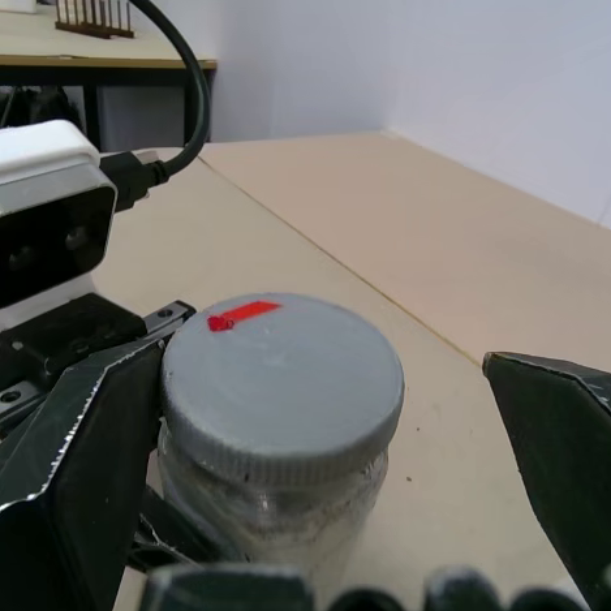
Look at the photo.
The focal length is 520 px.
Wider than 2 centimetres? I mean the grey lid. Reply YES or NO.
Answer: YES
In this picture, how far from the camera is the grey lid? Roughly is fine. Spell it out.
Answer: nine centimetres
